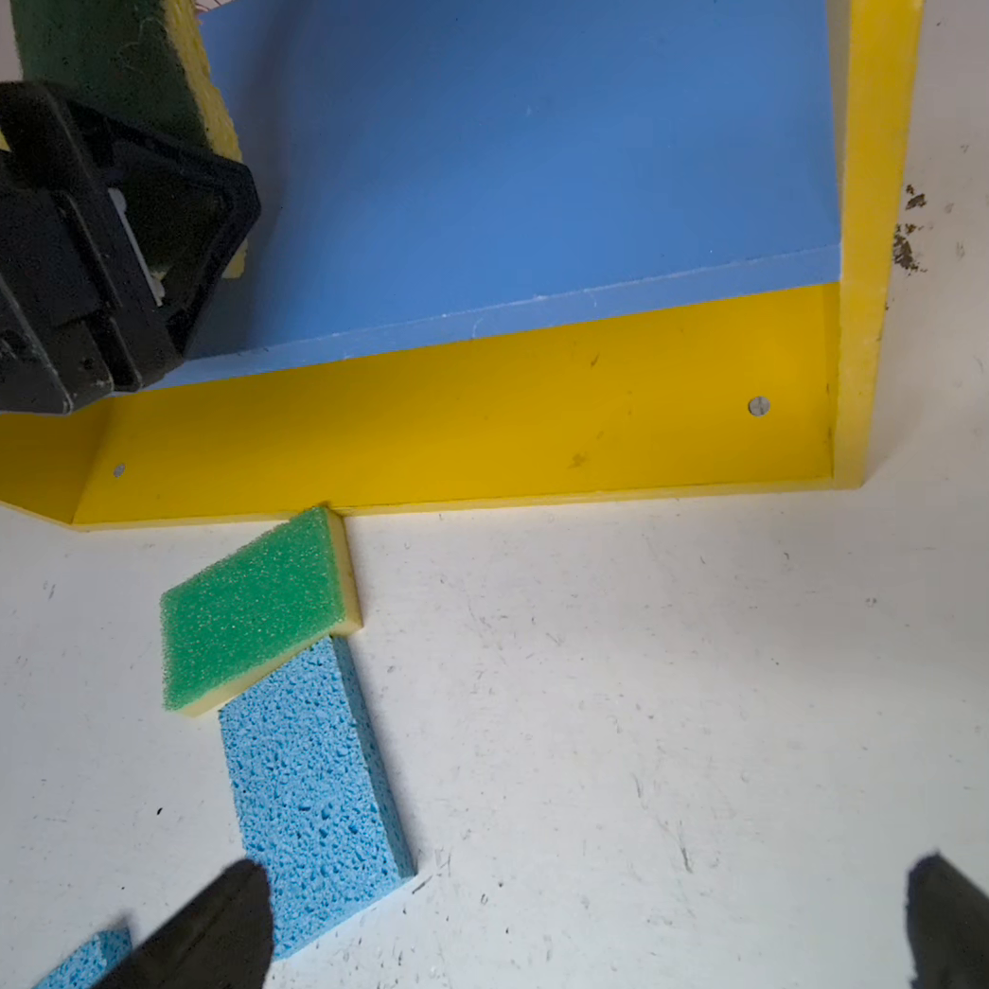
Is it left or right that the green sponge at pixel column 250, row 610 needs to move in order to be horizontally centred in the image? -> Right
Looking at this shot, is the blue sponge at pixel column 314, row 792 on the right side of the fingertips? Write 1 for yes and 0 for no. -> 0
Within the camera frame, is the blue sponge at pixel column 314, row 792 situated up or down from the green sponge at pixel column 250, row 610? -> Down
